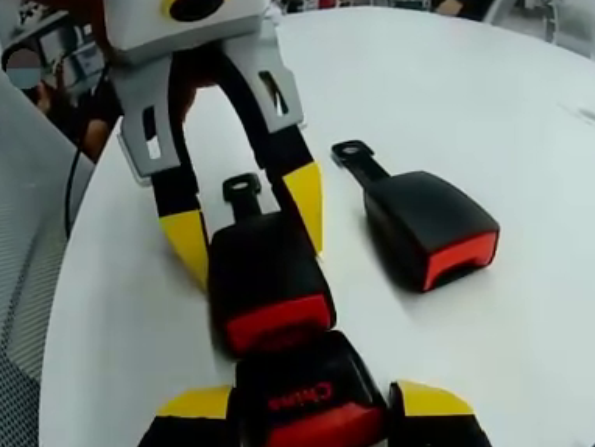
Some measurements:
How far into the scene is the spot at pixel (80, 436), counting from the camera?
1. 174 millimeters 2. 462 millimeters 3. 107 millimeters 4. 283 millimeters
3
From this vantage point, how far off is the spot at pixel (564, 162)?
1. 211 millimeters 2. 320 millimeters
1
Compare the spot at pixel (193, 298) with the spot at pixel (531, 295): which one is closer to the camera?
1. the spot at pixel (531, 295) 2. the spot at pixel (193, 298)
1
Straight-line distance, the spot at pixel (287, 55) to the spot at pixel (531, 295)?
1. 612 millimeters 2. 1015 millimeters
1
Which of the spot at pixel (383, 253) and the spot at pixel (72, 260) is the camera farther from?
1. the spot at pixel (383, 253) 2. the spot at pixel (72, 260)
2
